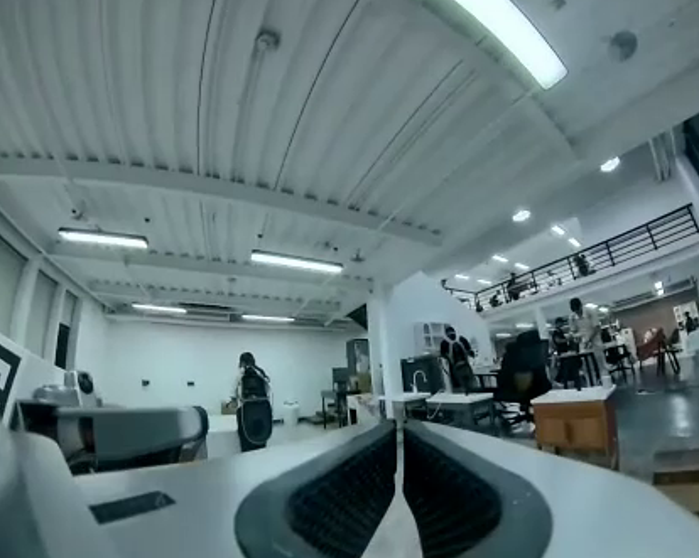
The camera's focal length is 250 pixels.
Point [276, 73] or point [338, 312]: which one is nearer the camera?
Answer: Point [276, 73].
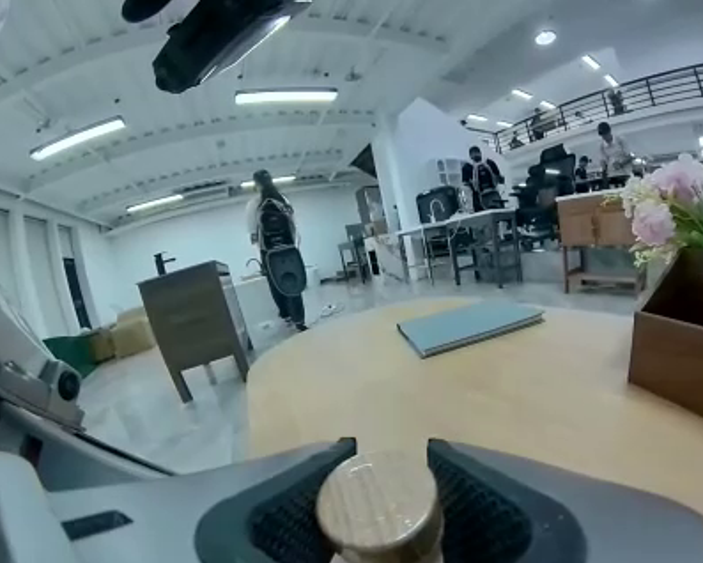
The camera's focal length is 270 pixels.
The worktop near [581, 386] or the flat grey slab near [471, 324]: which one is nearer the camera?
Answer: The worktop.
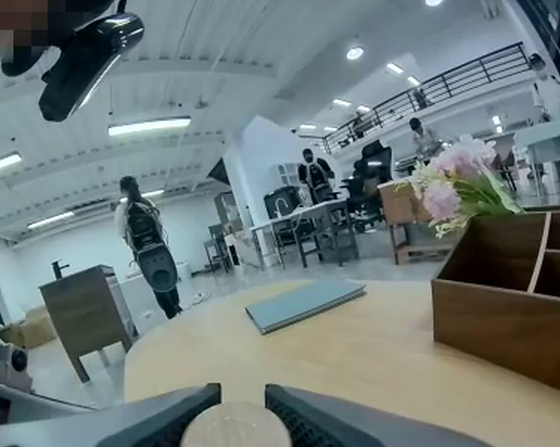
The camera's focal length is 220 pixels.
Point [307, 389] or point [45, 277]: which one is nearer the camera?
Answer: Point [307, 389].
